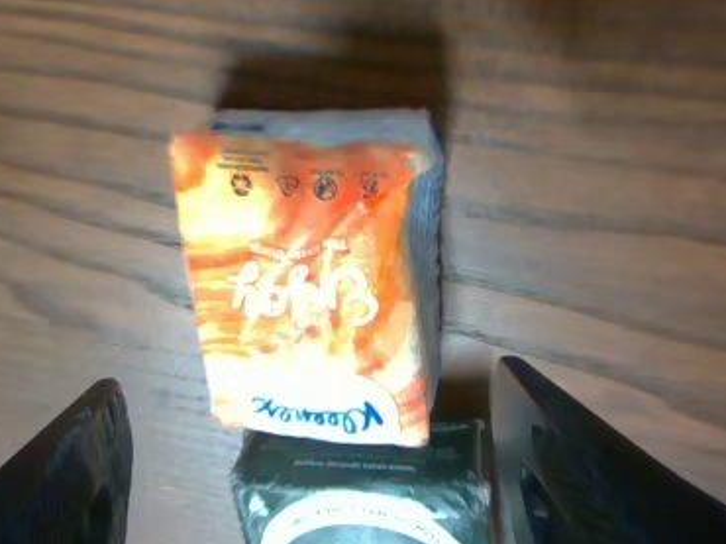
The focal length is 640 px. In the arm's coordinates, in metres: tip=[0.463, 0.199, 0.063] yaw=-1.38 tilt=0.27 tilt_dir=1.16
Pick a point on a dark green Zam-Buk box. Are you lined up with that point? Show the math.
Dark green Zam-Buk box: at (328, 495)
Spot straight below the gripper: (337, 310)
Offset right in the picture ≈ -0.002 m
Offset up in the picture ≈ -0.055 m
Picture right, in the arm's axes = (cos(yaw), sin(yaw)) = (cos(-1.38), sin(-1.38)) = (0.190, -0.982)
Picture up, in the arm's axes = (-sin(yaw), cos(yaw)) = (0.982, 0.190)
Move = offset right × picture right + offset up × picture up = -0.002 × (0.190, -0.982) + (-0.055) × (0.982, 0.190) = (-0.054, -0.008) m
New position = tip + move = (0.463, 0.199) + (-0.054, -0.008) = (0.409, 0.191) m
Distance to move = √((-0.054)² + (-0.008)²) = 0.055 m
Lined up (within 0.02 m)? 0.055 ≥ 0.02, so no
